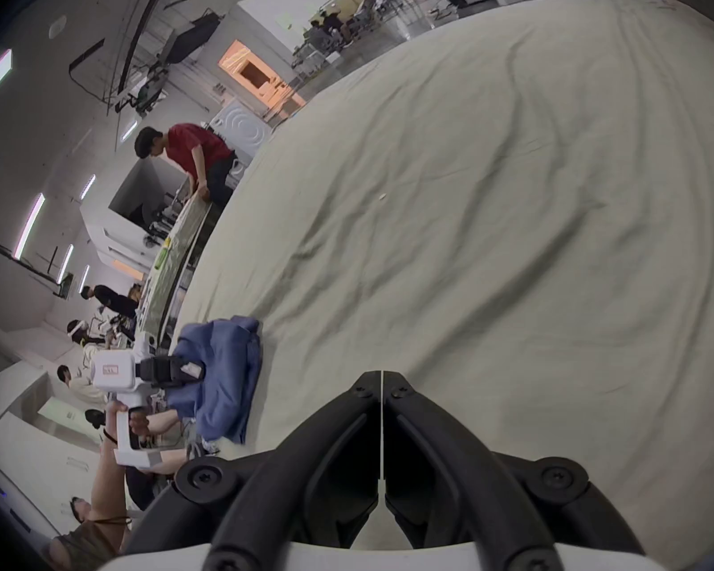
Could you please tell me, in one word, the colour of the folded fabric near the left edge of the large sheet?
Blue
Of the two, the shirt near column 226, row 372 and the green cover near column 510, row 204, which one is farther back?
The shirt.
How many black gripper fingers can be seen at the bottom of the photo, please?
Two gripper fingers
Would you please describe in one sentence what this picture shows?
A black two-fingered gripper is held over a wrinkled, pale cloth-covered surface with a piece of folded fabric at its edge, while several people are busy in the large room beyond.
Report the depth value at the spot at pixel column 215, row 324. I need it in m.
Around 0.364 m.
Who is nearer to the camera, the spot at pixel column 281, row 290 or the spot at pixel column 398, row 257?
The spot at pixel column 398, row 257.
